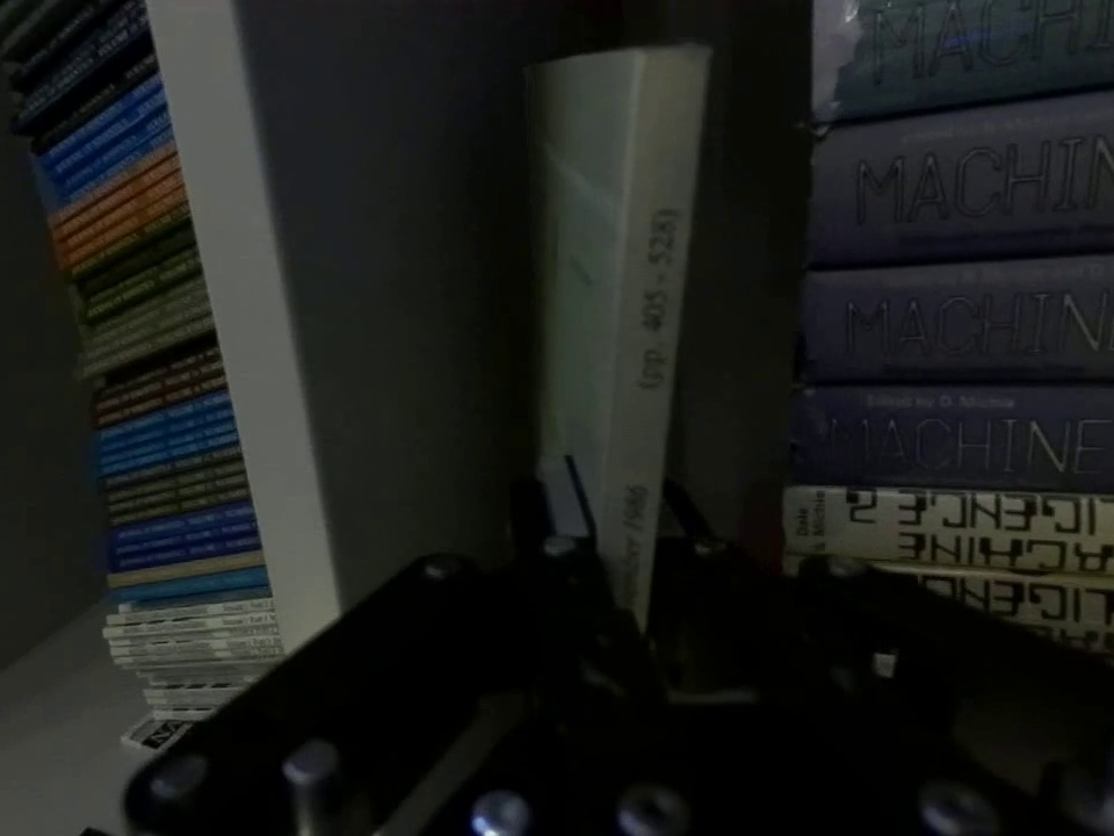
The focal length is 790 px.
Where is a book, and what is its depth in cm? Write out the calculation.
Pixel: (1049, 175)
Edges: (998, 106), (1008, 256)
Size in pixels = √((1008 − 998)² + (256 − 106)²) = 150 px
Actual size ≈ 4.2 cm
Distance = focal length × actual size ÷ size in pixels = 790 × 4.2 ÷ 150 = 22.1 cm
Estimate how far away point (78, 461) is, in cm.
63.2
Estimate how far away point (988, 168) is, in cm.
22.3
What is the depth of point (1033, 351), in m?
0.239
